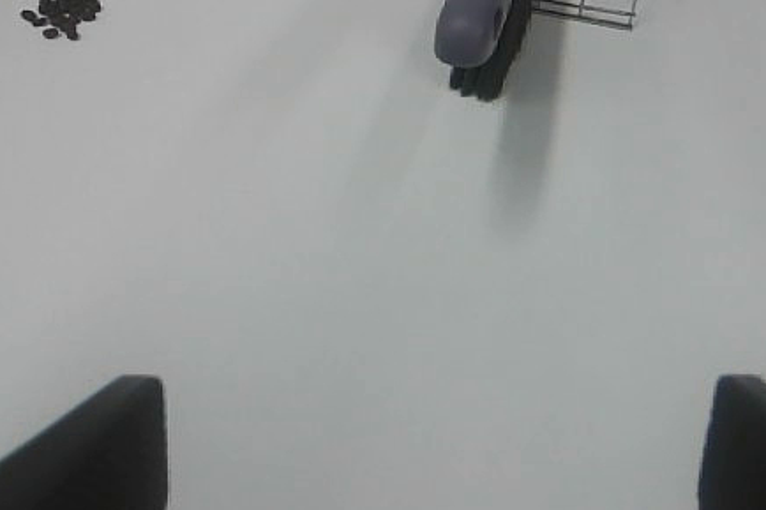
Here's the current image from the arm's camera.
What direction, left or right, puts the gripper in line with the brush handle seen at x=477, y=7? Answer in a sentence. I'm going with right.
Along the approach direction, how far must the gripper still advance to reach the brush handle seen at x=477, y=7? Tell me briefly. About 30.5cm.
